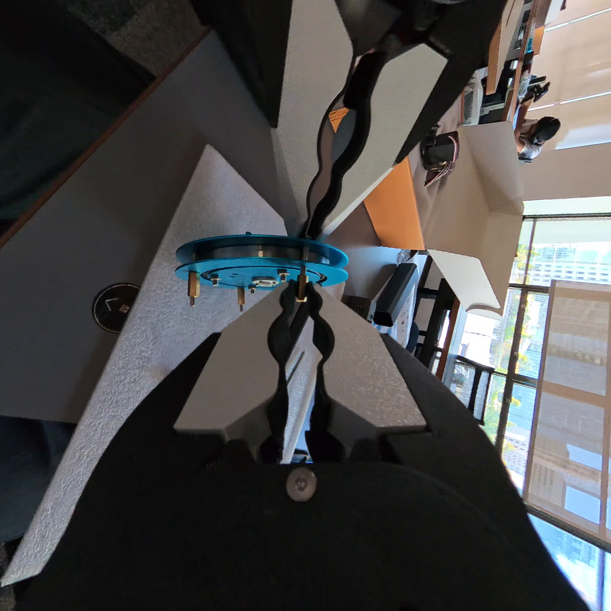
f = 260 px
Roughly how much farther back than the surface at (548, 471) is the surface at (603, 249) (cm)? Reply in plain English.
Depth difference is 69.1 centimeters.
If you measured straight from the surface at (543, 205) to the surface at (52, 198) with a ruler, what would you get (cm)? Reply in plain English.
They're about 498.2 centimeters apart.
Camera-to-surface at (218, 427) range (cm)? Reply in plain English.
6.4 centimeters or so.
